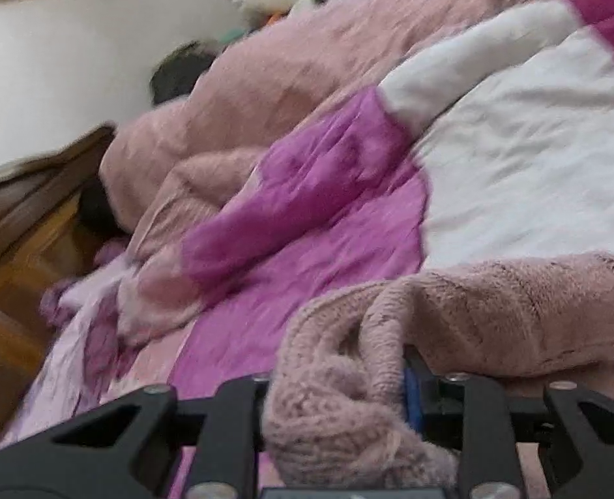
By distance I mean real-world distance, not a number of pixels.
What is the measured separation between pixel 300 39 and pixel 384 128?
549 mm

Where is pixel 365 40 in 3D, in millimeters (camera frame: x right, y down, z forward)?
(127, -475, 1027)

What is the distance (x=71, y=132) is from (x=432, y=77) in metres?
1.793

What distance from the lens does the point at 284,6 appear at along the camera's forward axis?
2.135 meters

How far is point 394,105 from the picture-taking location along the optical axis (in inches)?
23.96

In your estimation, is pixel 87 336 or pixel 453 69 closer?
pixel 453 69

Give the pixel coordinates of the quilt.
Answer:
(576, 177)

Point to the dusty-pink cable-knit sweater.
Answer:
(348, 405)

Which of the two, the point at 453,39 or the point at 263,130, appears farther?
the point at 263,130

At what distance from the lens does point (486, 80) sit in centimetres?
54.1

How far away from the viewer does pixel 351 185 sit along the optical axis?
0.656 m

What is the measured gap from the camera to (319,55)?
1.019 m

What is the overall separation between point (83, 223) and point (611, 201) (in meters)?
1.612

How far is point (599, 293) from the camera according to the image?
0.165 m

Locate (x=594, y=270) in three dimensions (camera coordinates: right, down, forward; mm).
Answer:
(115, 9, 170)

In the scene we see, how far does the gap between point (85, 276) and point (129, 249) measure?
1.712ft

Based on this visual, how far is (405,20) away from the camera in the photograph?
914 millimetres

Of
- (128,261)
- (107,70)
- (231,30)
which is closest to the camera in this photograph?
(128,261)

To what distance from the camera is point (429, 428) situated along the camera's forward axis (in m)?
0.090
